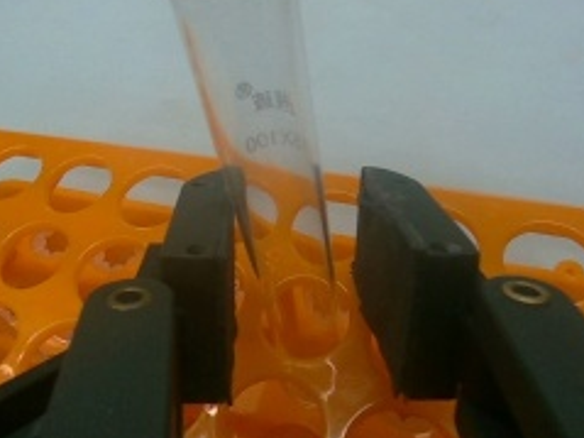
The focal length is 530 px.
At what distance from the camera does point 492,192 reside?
0.179 m

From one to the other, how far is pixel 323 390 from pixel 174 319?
0.032 meters

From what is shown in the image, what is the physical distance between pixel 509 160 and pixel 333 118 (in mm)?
66

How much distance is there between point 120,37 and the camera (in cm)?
26.4

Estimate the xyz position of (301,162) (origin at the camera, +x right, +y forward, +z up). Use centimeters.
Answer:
(0.1, 7.5, 0.8)

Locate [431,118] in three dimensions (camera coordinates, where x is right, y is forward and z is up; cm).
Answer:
(5.2, 20.4, 3.8)

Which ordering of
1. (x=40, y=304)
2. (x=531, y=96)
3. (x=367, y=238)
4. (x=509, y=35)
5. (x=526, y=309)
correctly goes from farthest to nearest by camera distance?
(x=509, y=35), (x=531, y=96), (x=40, y=304), (x=367, y=238), (x=526, y=309)

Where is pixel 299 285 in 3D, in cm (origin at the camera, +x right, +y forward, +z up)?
(0.1, 8.7, -1.1)

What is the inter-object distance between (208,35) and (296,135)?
0.019 meters

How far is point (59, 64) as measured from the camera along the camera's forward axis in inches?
10.09

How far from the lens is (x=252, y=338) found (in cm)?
9.2

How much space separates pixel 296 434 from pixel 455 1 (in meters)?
0.222

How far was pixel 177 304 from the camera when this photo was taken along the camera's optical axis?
0.239ft

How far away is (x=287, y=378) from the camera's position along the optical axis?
0.088 metres

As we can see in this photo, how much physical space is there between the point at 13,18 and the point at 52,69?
0.066 meters

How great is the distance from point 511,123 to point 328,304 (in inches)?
5.49

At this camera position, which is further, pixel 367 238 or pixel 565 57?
pixel 565 57

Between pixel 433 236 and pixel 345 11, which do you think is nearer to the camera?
pixel 433 236

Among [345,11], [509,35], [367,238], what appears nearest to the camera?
[367,238]

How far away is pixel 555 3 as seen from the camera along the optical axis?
0.787ft

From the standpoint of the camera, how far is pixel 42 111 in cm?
23.6

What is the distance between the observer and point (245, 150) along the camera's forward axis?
74 millimetres

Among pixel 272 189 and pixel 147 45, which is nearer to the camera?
pixel 272 189
